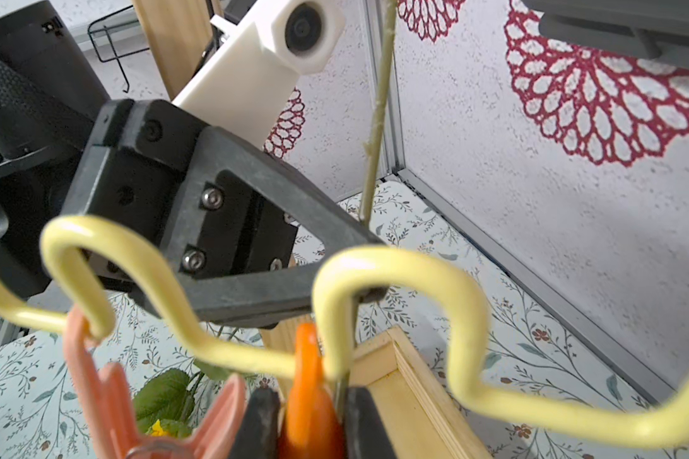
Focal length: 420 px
How far is the orange clothespin near 312,431 from my fingertips? Give it in mm. Digits only. -> 17
